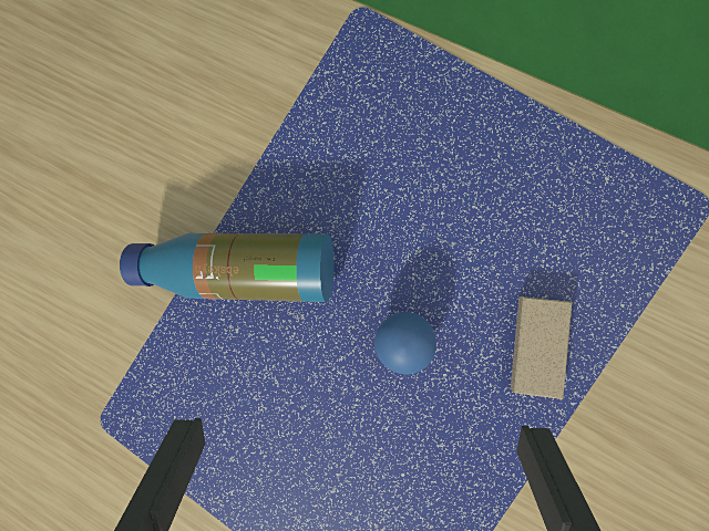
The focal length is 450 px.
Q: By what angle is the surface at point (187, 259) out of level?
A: 9°
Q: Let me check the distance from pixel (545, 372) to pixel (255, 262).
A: 196 mm
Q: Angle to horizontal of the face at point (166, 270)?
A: 22°
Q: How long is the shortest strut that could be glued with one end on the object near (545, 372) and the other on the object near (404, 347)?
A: 52 mm
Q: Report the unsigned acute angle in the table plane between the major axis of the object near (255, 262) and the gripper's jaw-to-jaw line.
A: 0°
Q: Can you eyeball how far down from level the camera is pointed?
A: 82°
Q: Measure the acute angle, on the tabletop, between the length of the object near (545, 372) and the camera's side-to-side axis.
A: 84°
